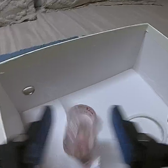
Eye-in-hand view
Which has more distance from the camera: the surface at column 92, row 69 or the white open box at column 72, row 56? Tell me briefly.
The surface at column 92, row 69, it's more distant.
Please tell me the depth of the surface at column 91, row 113 as seen from the camera. Tell me briefly.
The depth is 220 mm.
What's the as-the-crow-flies distance from the white open box at column 72, row 56 to the surface at column 29, row 13? Tell me briefly.
My estimate is 417 mm.
Tell me the depth offset from the surface at column 157, row 127 to the surface at column 29, row 13. Tell me briefly.
Roughly 261 mm.
Please report the distance between the lens and the surface at column 140, row 49. Tell me briefly.
Depth: 275 mm.
